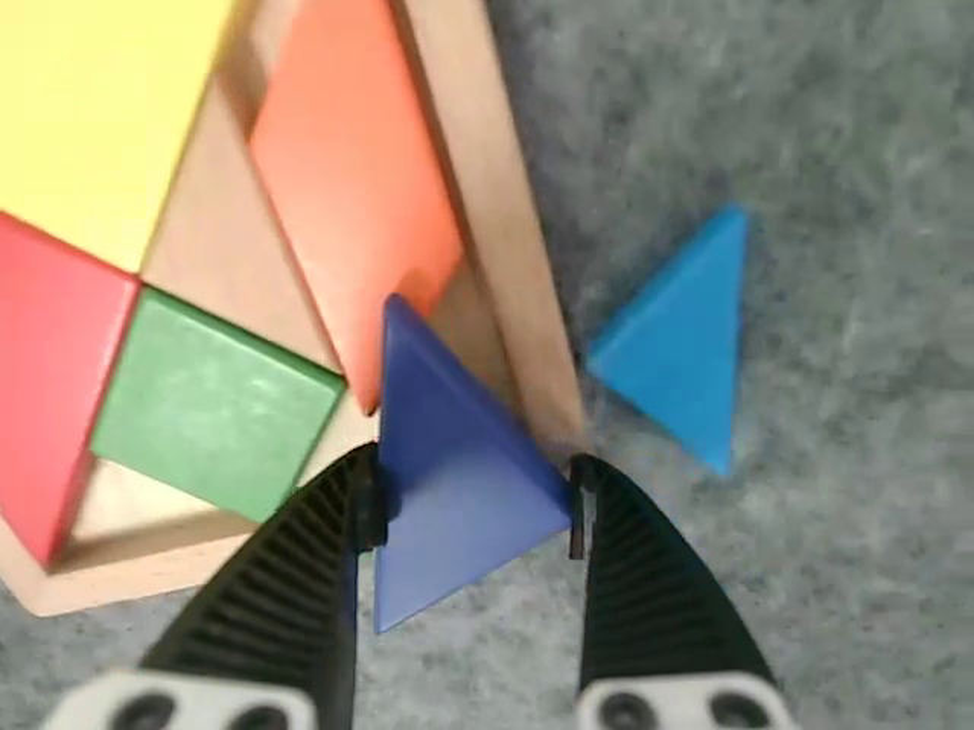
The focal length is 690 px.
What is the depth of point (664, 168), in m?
0.111
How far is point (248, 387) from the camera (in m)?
0.125
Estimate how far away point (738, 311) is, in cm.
11.4
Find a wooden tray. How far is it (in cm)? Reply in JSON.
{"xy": [146, 539], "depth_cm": 14.4}
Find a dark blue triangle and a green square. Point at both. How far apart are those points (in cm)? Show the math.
Dark blue triangle: at (478, 498), depth ≈ 11.5 cm
Green square: at (215, 411), depth ≈ 12.8 cm
Gap in the image plane ≈ 5.0 cm
Depth gap = 12.8 - 11.5 = 1.3 cm
Straight-line distance = sqrt(gap in the image plane^2 + depth gap^2) = sqrt(5.0^2 + 1.3^2) = 5.2 cm
